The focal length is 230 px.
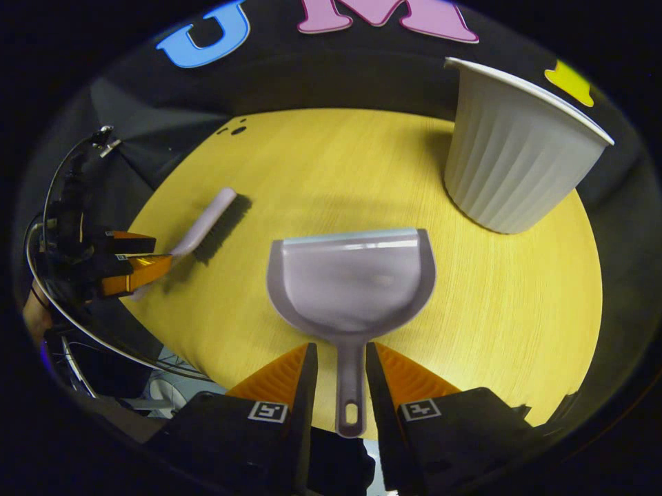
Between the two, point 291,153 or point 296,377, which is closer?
point 296,377

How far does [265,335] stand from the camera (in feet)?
0.70

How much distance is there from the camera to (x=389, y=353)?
127mm

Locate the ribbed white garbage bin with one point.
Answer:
(514, 155)

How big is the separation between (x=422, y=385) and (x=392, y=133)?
1.466ft

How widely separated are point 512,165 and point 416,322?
0.20 metres

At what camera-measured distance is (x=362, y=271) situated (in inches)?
8.82

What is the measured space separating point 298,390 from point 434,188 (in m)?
0.30

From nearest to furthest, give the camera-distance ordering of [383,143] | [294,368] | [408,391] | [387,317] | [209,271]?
[408,391]
[294,368]
[387,317]
[209,271]
[383,143]

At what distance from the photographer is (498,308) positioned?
0.18 m

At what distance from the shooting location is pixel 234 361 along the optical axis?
201mm

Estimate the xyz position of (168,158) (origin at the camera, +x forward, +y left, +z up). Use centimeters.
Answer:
(63.8, 65.5, 41.6)

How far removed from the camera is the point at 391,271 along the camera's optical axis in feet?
0.72

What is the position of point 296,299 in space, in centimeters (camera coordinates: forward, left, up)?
(22.5, 3.7, -6.1)

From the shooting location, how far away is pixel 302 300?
0.736ft

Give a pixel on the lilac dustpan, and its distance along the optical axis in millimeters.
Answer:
[350,286], 222 millimeters

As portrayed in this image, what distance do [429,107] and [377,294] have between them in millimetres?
501

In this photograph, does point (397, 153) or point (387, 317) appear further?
point (397, 153)

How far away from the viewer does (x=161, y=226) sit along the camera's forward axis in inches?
14.00
